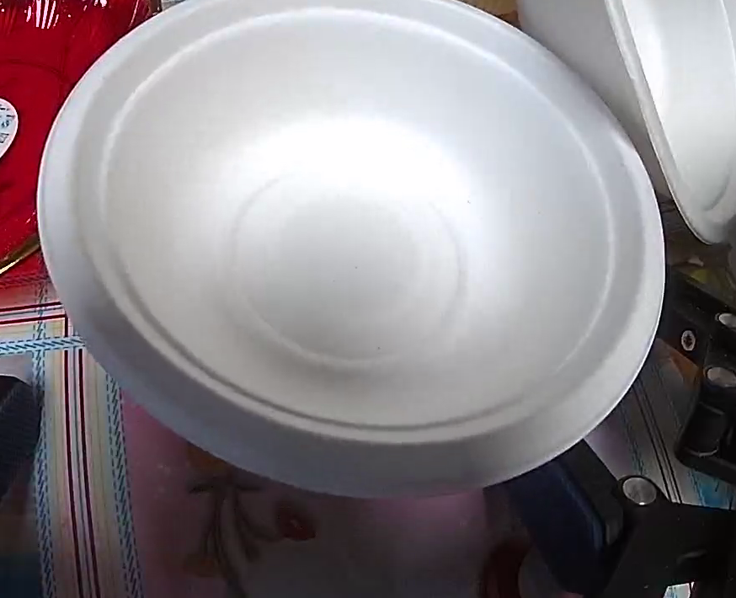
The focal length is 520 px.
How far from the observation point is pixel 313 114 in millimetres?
136

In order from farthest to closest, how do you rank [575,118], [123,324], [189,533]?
[575,118]
[189,533]
[123,324]

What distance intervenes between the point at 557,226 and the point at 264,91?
0.272 feet

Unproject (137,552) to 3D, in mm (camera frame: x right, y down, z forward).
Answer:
(-45, 56, 94)

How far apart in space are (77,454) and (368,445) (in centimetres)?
7.2

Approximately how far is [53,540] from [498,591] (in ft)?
0.326

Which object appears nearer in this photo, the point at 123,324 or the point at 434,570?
the point at 123,324

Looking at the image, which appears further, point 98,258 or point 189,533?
point 189,533

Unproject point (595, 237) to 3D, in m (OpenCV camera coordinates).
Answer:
(0.053, -0.012, 0.111)

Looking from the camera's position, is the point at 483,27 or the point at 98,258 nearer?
the point at 98,258

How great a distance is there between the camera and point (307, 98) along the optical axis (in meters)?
0.133

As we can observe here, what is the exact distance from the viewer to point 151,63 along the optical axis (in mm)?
103

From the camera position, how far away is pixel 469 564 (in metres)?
0.107

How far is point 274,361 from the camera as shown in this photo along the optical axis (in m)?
0.113

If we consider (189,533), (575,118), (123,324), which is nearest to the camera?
(123,324)

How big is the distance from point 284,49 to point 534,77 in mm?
68

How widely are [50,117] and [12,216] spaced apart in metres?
0.043

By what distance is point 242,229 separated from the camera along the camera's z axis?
0.417 ft

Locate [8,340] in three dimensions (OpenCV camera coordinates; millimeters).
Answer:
(-89, 13, 108)

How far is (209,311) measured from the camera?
0.113 m

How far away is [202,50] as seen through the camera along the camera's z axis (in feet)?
0.369

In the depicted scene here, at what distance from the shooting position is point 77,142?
3.39 inches

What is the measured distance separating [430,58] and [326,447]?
109 mm
